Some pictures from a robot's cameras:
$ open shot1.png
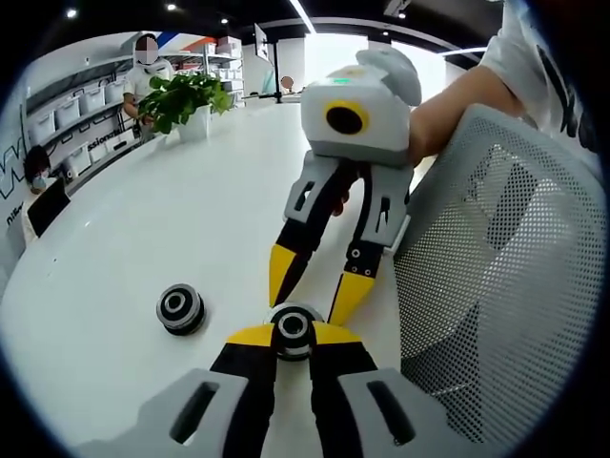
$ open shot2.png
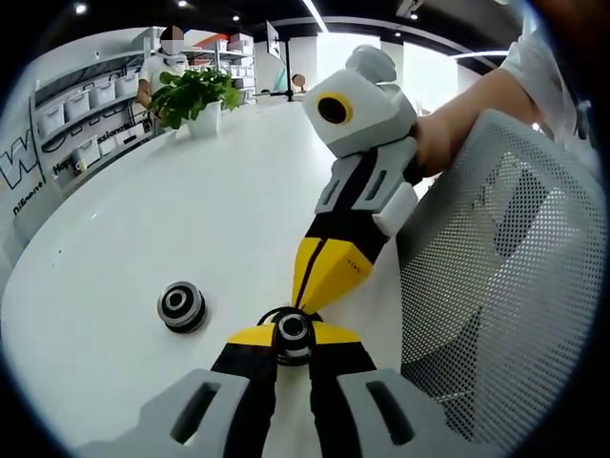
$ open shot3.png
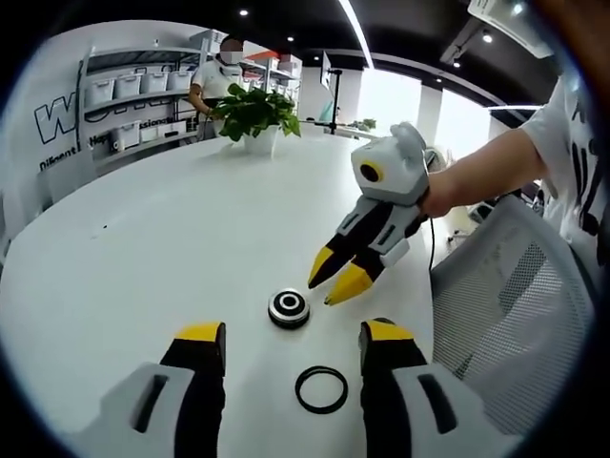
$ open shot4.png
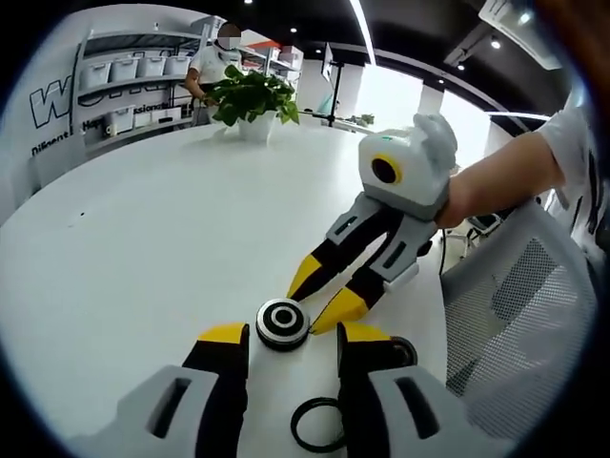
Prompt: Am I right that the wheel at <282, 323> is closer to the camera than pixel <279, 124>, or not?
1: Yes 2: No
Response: 1

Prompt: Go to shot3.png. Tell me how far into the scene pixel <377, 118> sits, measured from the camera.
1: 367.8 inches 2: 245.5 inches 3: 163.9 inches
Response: 3

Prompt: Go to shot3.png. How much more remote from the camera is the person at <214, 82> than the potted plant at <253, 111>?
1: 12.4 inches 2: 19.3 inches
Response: 2

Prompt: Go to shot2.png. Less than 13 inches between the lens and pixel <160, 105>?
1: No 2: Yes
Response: 1

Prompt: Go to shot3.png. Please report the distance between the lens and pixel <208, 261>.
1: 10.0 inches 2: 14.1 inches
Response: 1

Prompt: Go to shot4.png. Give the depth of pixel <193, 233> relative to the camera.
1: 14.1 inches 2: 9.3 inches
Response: 2

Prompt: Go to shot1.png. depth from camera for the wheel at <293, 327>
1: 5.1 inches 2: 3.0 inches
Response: 1

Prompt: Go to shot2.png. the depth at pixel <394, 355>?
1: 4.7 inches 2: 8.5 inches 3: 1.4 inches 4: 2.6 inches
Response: 1

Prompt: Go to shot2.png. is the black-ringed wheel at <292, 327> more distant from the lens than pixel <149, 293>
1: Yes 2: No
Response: 2

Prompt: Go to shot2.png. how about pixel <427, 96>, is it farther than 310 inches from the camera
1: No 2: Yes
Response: 1

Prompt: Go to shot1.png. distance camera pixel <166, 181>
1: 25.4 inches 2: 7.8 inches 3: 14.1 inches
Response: 3

